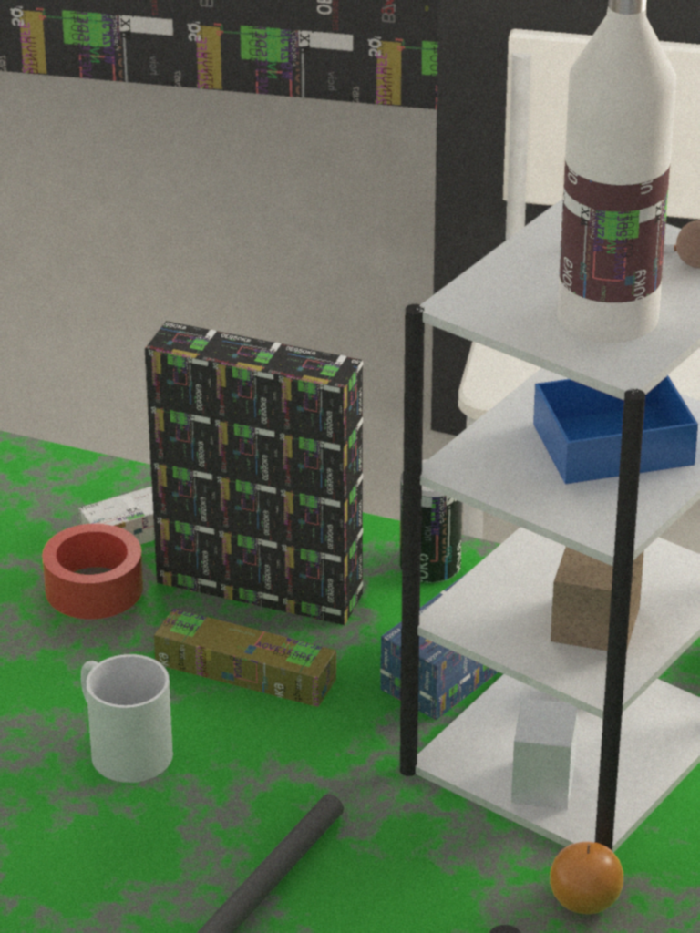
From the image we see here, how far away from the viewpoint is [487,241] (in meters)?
4.51

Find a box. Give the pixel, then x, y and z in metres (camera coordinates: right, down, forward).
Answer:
(245, 657), at (-0.106, 0.193, 2.836)

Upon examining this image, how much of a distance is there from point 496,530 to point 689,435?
6.605 ft

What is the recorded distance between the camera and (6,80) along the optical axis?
5808 mm

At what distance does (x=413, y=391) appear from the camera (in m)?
2.48

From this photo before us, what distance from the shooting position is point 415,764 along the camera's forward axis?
2744 millimetres

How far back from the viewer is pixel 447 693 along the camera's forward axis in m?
2.81

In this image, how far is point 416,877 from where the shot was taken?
103.68 inches

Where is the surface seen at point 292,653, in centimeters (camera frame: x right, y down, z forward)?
(-5.9, 19.0, 284.1)

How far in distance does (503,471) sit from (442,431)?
221.4 centimetres

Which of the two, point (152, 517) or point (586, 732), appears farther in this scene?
point (152, 517)

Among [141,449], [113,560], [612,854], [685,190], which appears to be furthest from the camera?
[141,449]

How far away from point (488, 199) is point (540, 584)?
1.85m

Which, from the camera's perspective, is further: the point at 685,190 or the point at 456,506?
the point at 685,190

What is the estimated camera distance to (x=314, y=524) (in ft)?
9.44

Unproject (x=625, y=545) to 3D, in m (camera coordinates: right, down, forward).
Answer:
(0.238, 0.068, 2.417)

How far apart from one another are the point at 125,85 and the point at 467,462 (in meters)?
3.37

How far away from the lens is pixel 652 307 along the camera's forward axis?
94.44 inches
